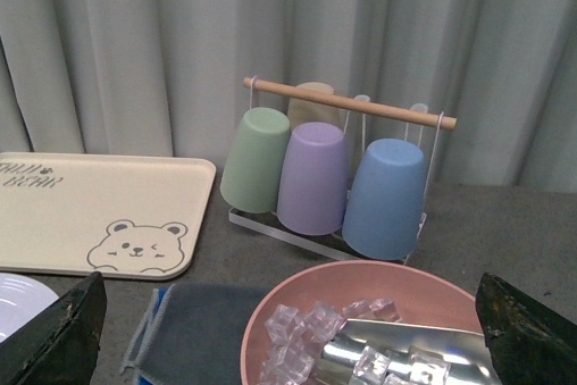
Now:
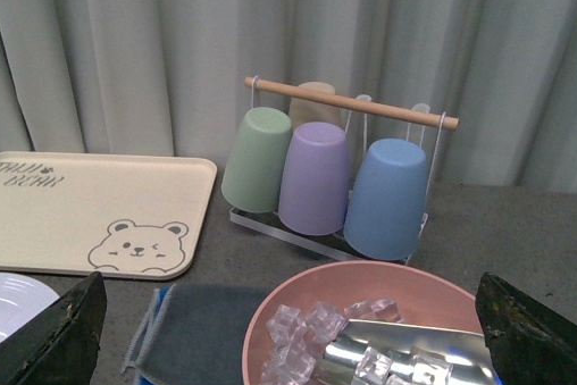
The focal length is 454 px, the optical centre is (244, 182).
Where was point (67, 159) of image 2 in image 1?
[66, 160]
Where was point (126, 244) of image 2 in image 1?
[125, 244]
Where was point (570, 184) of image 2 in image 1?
[569, 184]
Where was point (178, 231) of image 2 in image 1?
[177, 231]
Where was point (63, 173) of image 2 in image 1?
[62, 173]
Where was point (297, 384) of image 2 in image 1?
[295, 383]
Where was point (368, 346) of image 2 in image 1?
[366, 346]
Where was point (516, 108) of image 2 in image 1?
[514, 108]
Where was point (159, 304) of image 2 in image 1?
[158, 304]
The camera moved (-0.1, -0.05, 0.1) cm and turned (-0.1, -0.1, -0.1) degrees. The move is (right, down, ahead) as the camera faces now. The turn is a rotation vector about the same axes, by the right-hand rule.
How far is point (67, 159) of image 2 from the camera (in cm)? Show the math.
Same point in image 1: (66, 160)
Lens distortion: small
Corrected for the turn = (66, 160) rotated by (0.1, 0.1, 0.1) degrees = (67, 159)
Parallax in x = 67 - 67 = 0 px, too small to triangulate
Estimated depth ≈ 73.2 cm
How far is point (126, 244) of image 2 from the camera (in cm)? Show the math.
Same point in image 1: (125, 244)
Lens distortion: small
Corrected for the turn = (125, 244) rotated by (0.1, 0.1, 0.1) degrees = (126, 243)
Parallax in y = 243 - 244 = -1 px, too small to triangulate
Estimated depth ≈ 55.7 cm
